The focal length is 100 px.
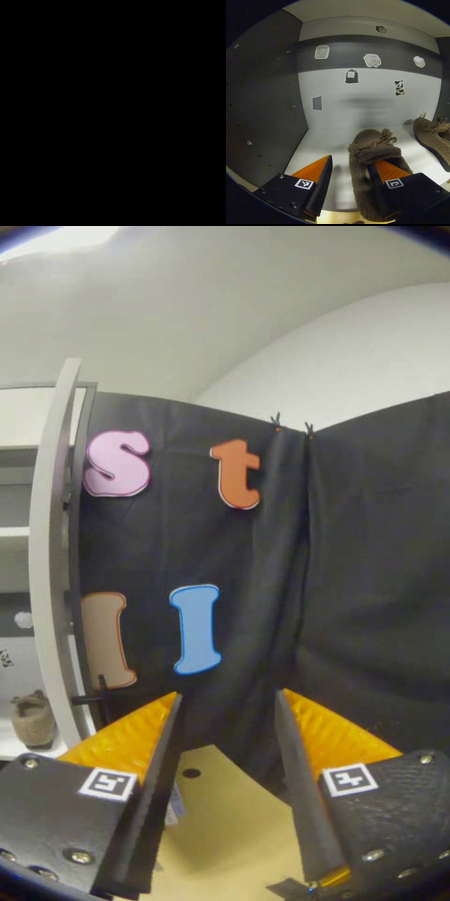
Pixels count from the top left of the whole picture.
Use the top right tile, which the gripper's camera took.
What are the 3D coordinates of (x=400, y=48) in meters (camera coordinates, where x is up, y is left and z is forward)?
(0.215, -0.174, 0.190)

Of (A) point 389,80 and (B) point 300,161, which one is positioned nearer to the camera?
(B) point 300,161

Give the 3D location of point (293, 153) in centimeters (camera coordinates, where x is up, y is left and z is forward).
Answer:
(-12.0, 11.7, 21.9)

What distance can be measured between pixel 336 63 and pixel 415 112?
12.80 inches

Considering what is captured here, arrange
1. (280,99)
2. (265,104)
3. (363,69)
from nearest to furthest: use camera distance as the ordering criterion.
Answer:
(265,104) < (280,99) < (363,69)

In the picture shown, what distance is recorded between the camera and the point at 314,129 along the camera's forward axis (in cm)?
32.5

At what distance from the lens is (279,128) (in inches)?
7.12

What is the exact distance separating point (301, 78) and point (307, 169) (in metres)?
0.26

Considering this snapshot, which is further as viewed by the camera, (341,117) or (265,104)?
(341,117)

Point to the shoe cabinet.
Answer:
[253, 102]

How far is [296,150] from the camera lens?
0.23 m

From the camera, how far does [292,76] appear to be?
0.753 feet

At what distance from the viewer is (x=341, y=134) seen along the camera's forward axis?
29.9cm

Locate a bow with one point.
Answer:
(375,144)

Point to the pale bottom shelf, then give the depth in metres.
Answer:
(319, 140), 0.272 metres

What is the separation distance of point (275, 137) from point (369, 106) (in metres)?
0.26

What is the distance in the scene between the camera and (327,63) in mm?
239

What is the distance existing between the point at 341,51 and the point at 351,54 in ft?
0.09

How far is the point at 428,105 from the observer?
26.3 centimetres

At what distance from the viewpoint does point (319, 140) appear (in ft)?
0.89
